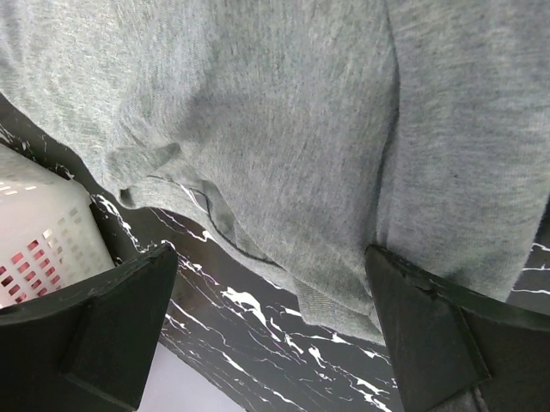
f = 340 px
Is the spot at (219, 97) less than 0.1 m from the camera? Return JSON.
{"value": false}
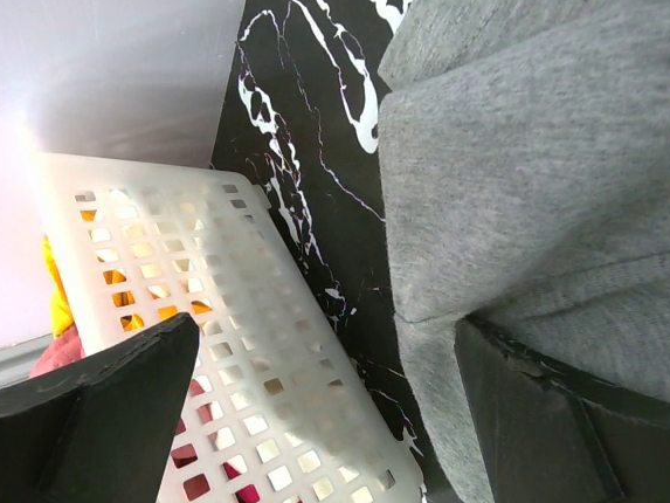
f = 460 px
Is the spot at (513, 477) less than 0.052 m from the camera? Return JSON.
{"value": false}
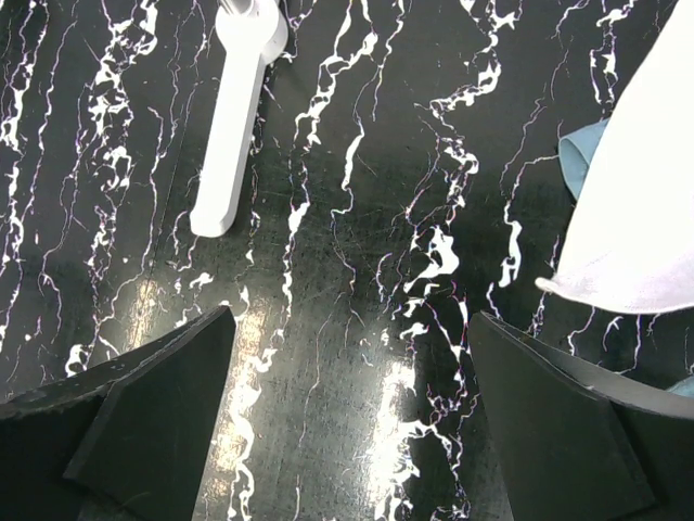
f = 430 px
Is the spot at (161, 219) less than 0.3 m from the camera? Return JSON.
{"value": false}
